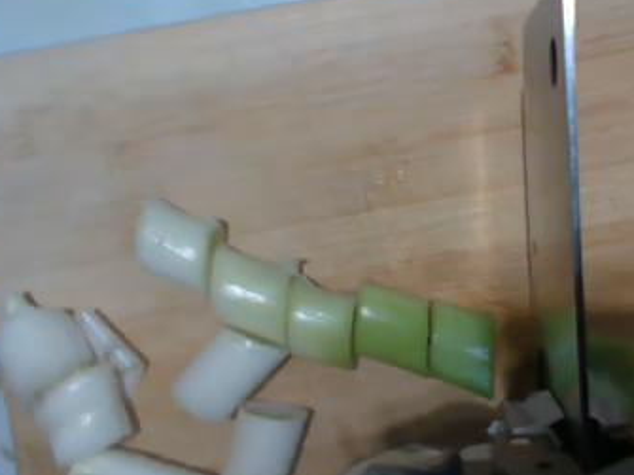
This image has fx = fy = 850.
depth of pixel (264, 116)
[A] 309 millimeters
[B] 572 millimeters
A
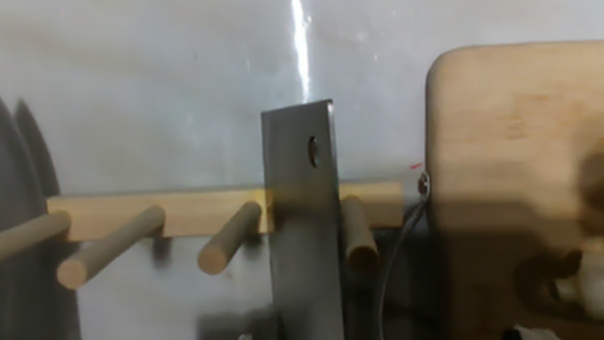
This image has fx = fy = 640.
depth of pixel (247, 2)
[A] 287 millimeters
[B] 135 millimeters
A
